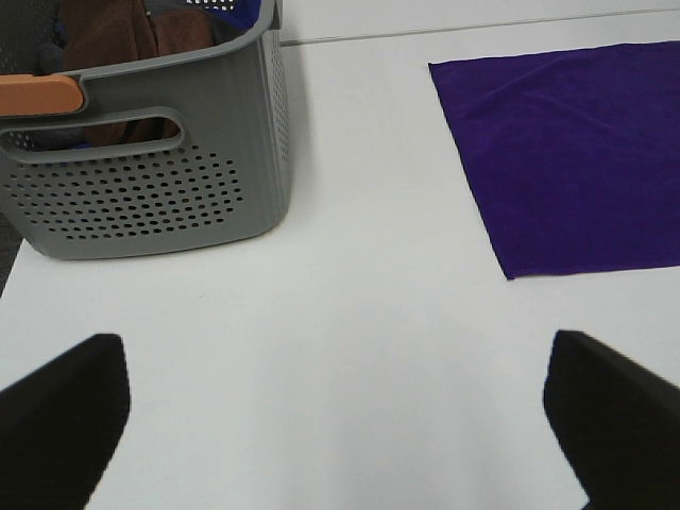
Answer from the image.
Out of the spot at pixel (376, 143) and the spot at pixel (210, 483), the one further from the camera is the spot at pixel (376, 143).
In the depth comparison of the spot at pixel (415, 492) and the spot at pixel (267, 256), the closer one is the spot at pixel (415, 492).
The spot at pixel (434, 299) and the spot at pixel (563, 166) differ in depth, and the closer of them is the spot at pixel (434, 299).
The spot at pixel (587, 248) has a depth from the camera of 44.9 cm.
